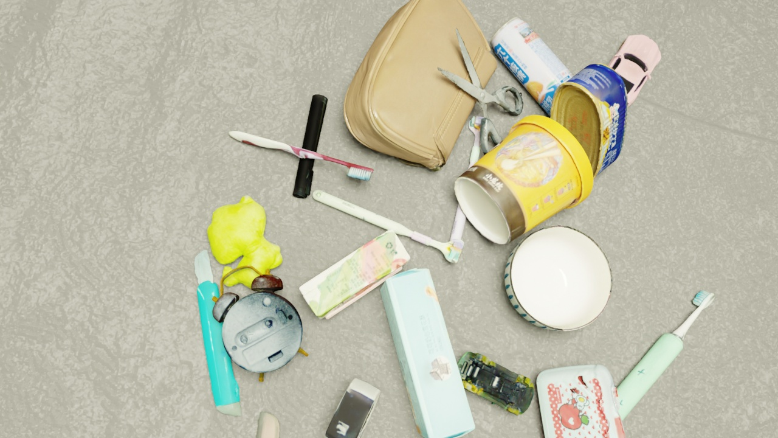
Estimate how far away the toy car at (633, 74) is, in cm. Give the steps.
Edges: (660, 53), (627, 104)
Physical span across the view ≈ 8.1 cm
Span in the image = √((660 - 627)² + (104 - 53)²) = 61 px
Focal length ≈ 560 px
Distance = focal length · physical span / span in the image = 560 · 8.1 / 61 = 74.4 cm
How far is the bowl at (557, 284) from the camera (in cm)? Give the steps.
Edges: (504, 278), (611, 278)
Physical span across the view ≈ 12.4 cm
Span in the image = 611 - 504 = 107 px
Distance = focal length · physical span / span in the image = 560 · 12.4 / 107 = 64.9 cm
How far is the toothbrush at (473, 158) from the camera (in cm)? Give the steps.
Edges: (478, 116), (457, 246)
Physical span across the view ≈ 16.2 cm
Span in the image = √((478 - 457)² + (246 - 116)²) = 132 px
Distance = focal length · physical span / span in the image = 560 · 16.2 / 132 = 68.7 cm
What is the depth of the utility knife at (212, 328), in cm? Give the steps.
Edges: (197, 255), (230, 415)
Physical span across the view ≈ 18.1 cm
Span in the image = √((230 - 197)² + (415 - 255)²) = 163 px
Distance = focal length · physical span / span in the image = 560 · 18.1 / 163 = 62.2 cm
